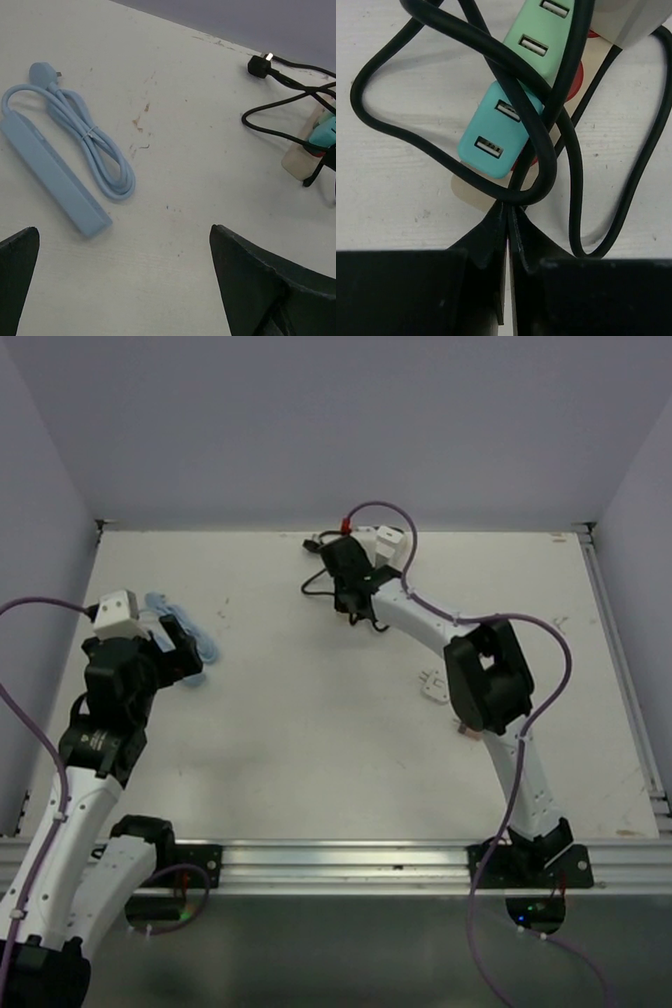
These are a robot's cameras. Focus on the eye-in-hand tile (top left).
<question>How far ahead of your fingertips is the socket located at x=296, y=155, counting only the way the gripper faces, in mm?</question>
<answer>Something like 244 millimetres.</answer>
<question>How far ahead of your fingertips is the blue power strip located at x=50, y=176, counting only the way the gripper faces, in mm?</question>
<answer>Something like 149 millimetres.</answer>
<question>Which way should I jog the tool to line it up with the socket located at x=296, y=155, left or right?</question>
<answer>I'd say right.</answer>
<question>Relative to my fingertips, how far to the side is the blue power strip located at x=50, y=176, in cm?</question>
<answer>About 9.5 centimetres to the left, I think.</answer>
